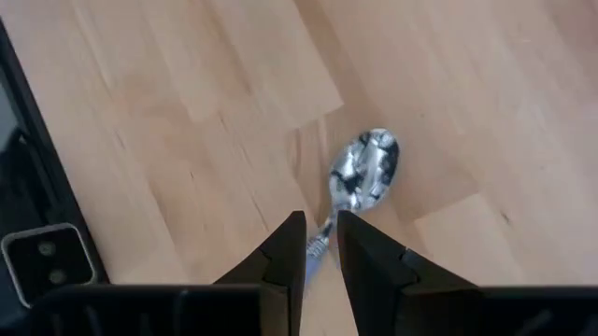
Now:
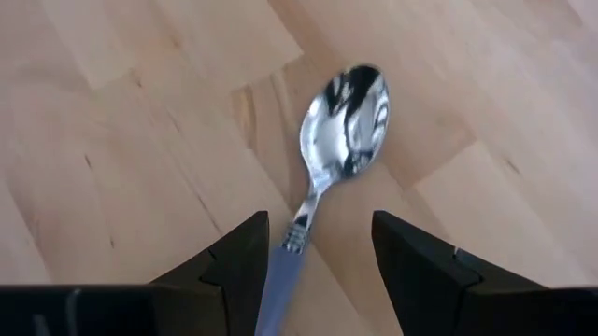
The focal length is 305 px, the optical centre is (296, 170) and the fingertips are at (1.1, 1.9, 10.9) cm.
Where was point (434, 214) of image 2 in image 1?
[425, 246]
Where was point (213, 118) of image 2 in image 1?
[271, 151]
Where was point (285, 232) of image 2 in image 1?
[312, 239]
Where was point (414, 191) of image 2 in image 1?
[413, 226]
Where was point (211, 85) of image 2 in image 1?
[272, 125]
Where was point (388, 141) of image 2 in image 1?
[399, 184]
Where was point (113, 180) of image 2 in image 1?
[206, 188]
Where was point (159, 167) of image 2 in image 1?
[233, 183]
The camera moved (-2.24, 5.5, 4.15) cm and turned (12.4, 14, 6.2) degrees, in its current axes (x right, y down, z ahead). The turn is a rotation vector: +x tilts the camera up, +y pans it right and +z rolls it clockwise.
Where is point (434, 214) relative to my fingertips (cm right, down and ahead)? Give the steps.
Same point in image 1: (425, 246)
Lens distortion: small
With the camera's turn undone = (425, 246) rotated by (-12.4, -14, -6.2) degrees = (361, 302)
Shift in y = 302 - 214 = 88 px
Pixels from centre = 302 - 170 = 132 px
Depth = (focal length · move down - pixels from centre · move ahead) / shift = (305 · 5.5 - 132 · 4.15) / 88 = (1677.5 - 547.8) / 88 = 1129.7 / 88 = 12.8 cm
Right of the camera = (x - centre x) · depth / focal length = (434 - 296) · 12.8 / 305 = 5.8 cm
Down from the camera = (y - centre y) · depth / focal length = (214 - 170) · 12.8 / 305 = 1.8 cm
Offset = (right, down, depth) - fingertips = (5.8, 1.8, 12.8) - (1.1, 1.9, 10.9) = (4.7, -0.1, 1.9) cm
Would the fingertips close on that exact spot? no
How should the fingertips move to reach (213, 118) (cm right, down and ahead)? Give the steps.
Same point in image 1: (271, 151)
Lens distortion: small
With the camera's turn undone = (271, 151) rotated by (-12.4, -14, -6.2) degrees = (194, 226)
Shift in y = 226 - 118 = 108 px
Pixels from centre = 226 - 170 = 56 px
Depth = (focal length · move down - pixels from centre · move ahead) / shift = (305 · 5.5 - 56 · 4.15) / 108 = (1677.5 - 232.4) / 108 = 1445.1 / 108 = 13.4 cm
Right of the camera = (x - centre x) · depth / focal length = (213 - 296) · 13.4 / 305 = -3.6 cm
Down from the camera = (y - centre y) · depth / focal length = (118 - 170) · 13.4 / 305 = -2.3 cm
Offset = (right, down, depth) - fingertips = (-3.6, -2.3, 13.4) - (1.1, 1.9, 10.9) = (-4.7, -4.2, 2.5) cm
Would the fingertips close on that exact spot? no
